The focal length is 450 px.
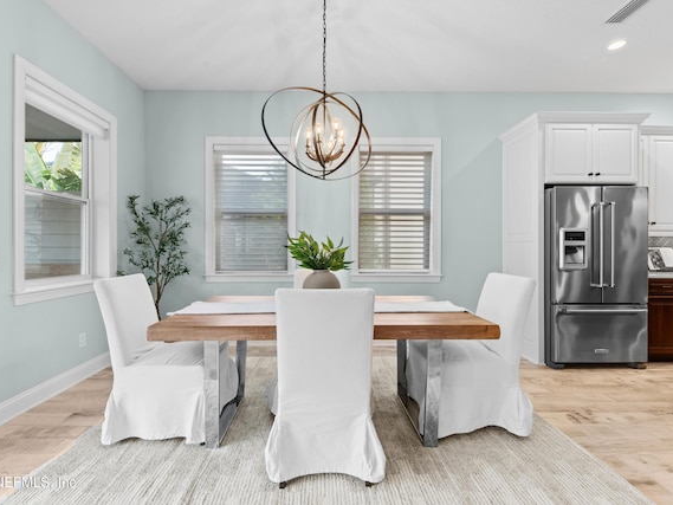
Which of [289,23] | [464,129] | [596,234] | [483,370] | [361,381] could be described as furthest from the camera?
[464,129]

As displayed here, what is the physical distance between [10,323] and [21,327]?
135 millimetres

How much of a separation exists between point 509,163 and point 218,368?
3.87 m

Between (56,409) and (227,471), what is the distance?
1.57m

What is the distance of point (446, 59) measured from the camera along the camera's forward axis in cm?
415

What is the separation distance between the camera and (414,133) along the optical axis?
5020mm

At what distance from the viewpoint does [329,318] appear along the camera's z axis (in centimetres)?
196

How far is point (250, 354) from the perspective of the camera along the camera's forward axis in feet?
15.2

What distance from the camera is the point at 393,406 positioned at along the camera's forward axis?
3117 millimetres

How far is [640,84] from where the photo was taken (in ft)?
15.8

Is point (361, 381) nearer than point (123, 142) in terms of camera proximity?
Yes

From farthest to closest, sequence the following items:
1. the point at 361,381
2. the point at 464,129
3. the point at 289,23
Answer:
the point at 464,129, the point at 289,23, the point at 361,381

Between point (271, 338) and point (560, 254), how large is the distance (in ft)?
10.2

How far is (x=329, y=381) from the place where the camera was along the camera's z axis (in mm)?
2029

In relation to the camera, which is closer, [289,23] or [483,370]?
[483,370]

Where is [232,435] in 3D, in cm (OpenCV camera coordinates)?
(-60, 106, 257)

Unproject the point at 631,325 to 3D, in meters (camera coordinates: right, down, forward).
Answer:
(2.69, 0.67, 4.17)

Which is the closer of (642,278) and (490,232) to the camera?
(642,278)

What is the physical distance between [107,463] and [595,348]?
4.03 meters

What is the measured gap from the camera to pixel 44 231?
11.1ft

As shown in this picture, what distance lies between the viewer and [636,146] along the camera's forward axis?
428cm

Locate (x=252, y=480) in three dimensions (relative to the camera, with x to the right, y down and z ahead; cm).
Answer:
(-39, 106, 208)

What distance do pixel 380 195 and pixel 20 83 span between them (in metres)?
3.40
